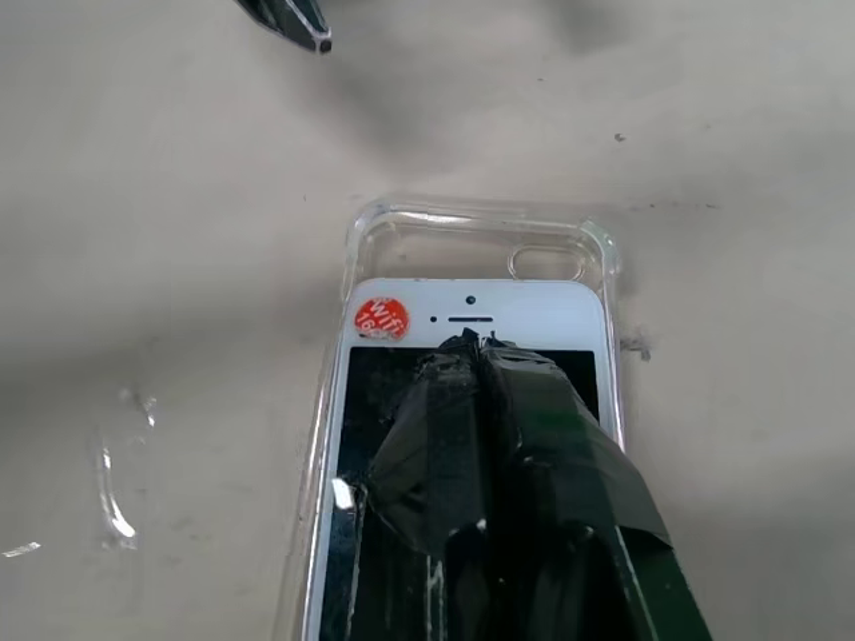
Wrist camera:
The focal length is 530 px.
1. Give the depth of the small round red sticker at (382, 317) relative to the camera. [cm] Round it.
About 11 cm from the camera.
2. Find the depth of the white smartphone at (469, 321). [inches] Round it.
That's 4 in.
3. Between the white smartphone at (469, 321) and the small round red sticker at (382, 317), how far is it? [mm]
Around 18 mm.
